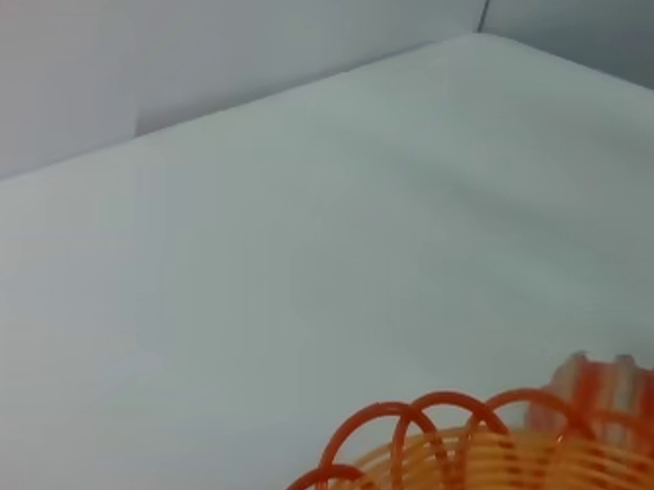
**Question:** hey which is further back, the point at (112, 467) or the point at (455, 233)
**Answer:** point at (455, 233)

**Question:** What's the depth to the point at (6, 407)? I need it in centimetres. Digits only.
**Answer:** 37.6

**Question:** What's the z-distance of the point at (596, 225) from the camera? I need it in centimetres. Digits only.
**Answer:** 59.7

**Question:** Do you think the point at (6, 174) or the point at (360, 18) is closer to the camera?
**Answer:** point at (6, 174)

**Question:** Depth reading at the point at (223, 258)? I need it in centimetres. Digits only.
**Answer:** 49.1

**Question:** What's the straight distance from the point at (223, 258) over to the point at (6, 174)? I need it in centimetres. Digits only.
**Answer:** 10.4

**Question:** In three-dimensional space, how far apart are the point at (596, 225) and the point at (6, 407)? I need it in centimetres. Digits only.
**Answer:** 32.9

